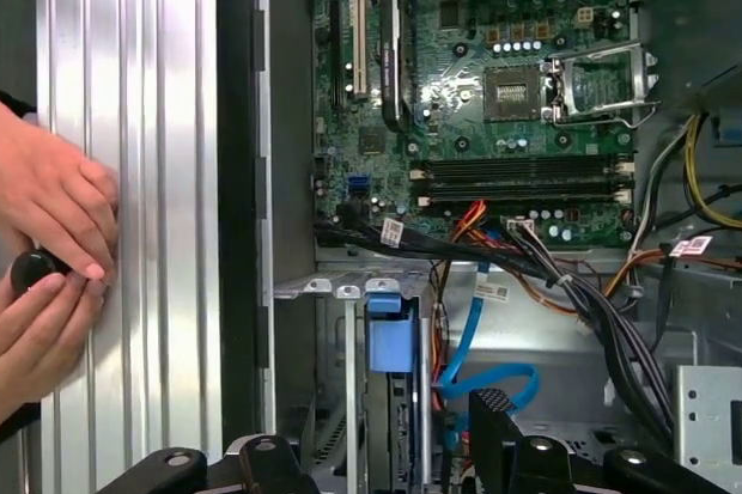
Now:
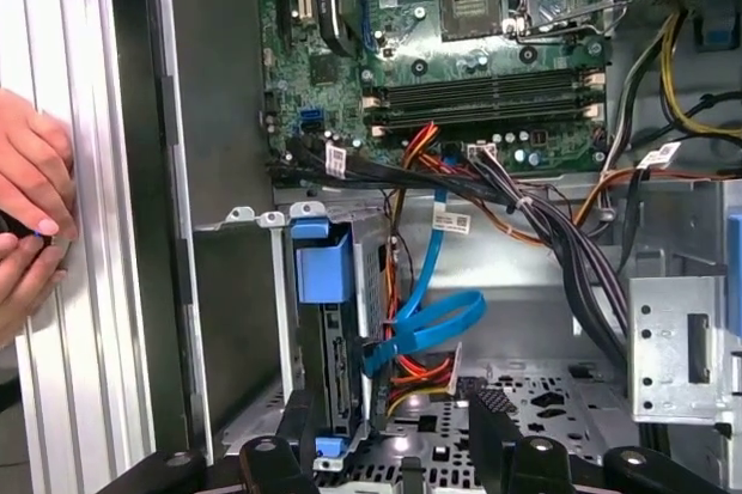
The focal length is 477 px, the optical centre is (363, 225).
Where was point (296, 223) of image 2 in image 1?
[371, 297]
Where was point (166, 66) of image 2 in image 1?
[260, 147]
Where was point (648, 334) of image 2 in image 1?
[694, 417]
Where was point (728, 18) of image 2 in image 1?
[741, 119]
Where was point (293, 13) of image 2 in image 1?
[347, 87]
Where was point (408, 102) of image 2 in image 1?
[451, 175]
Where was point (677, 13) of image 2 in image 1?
[699, 114]
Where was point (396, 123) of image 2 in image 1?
[439, 194]
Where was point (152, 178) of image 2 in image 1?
[241, 250]
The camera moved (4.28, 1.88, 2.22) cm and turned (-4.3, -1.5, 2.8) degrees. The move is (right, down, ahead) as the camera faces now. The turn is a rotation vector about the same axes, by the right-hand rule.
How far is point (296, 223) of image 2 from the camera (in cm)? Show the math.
Same point in image 1: (371, 297)
Lens distortion: small
Corrected for the turn = (371, 297) rotated by (4.3, 1.5, -2.8) degrees = (386, 260)
Parallax in x = 386 - 296 = 90 px
Pixels from centre = 386 - 363 = 23 px
Depth = (focal length * move right - pixels from centre * move ahead) / parallax = (477 * 4.28 - 23 * 2.22) / 90 = (2041.56 - 51.06) / 90 = 1990.5 / 90 = 22.1 cm
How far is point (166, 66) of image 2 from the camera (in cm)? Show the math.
Same point in image 1: (260, 147)
Lens distortion: small
Corrected for the turn = (260, 147) rotated by (4.3, 1.5, -2.8) degrees = (267, 115)
Parallax in x = 267 - 166 = 101 px
Pixels from centre = 267 - 363 = -96 px
Depth = (focal length * move right - pixels from centre * move ahead) / parallax = (477 * 4.28 - (-96) * 2.22) / 101 = (2041.56 - (-213.12)) / 101 = 2254.68 / 101 = 22.3 cm
